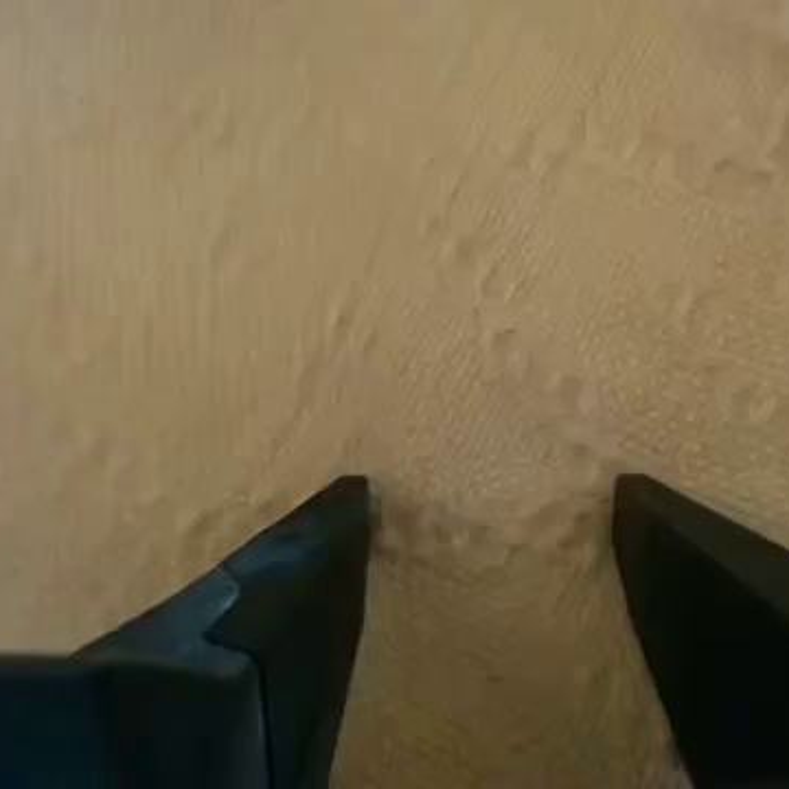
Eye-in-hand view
<question>Find: distance between gripper tips and the cloth at (183, 255). Measure in millimetres.</question>
<answer>68 mm</answer>
